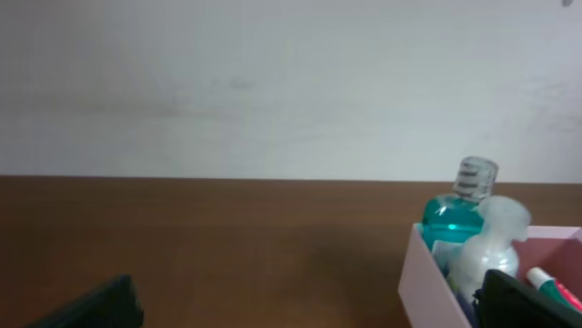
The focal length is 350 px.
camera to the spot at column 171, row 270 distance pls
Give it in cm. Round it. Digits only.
42
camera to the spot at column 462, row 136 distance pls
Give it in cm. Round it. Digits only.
63
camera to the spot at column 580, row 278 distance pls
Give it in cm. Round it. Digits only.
35
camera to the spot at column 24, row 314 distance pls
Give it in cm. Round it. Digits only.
36
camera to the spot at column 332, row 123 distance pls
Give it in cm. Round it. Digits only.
61
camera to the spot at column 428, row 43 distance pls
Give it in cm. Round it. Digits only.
56
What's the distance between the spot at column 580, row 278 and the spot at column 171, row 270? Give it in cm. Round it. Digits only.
45
